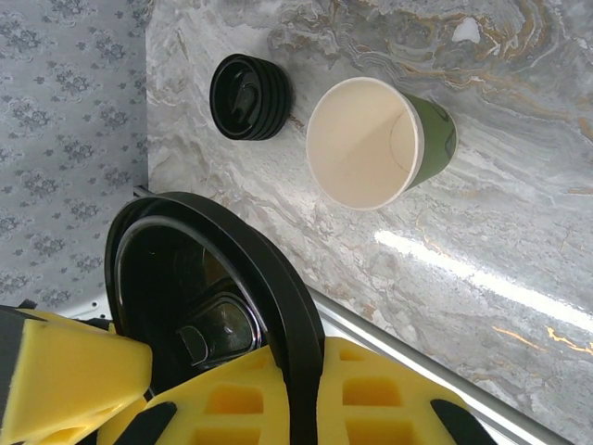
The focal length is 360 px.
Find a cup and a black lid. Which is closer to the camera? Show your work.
Cup: at (380, 139), depth ≈ 32.9 cm
Black lid: at (250, 88), depth ≈ 39.9 cm
Compare the depths: 32.9 < 39.9
Answer: cup
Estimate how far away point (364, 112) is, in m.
0.29
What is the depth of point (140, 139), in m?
0.72
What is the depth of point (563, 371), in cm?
28.3
